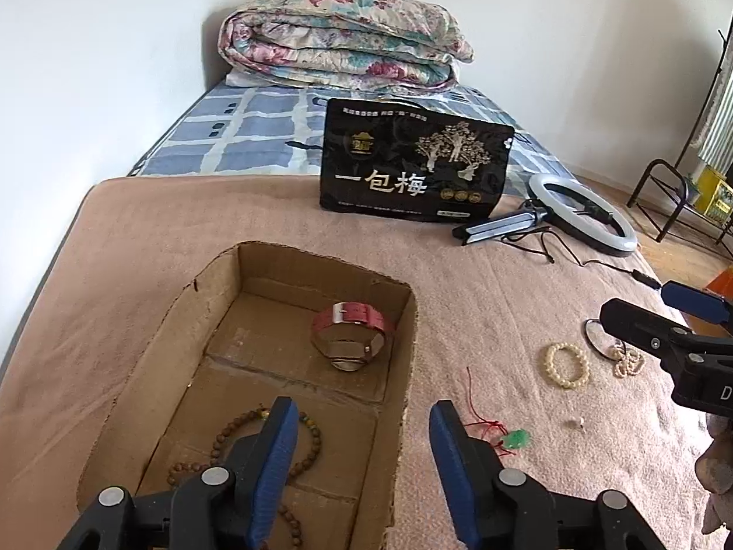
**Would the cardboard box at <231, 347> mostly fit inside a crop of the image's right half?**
no

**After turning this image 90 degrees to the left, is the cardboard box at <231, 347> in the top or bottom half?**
bottom

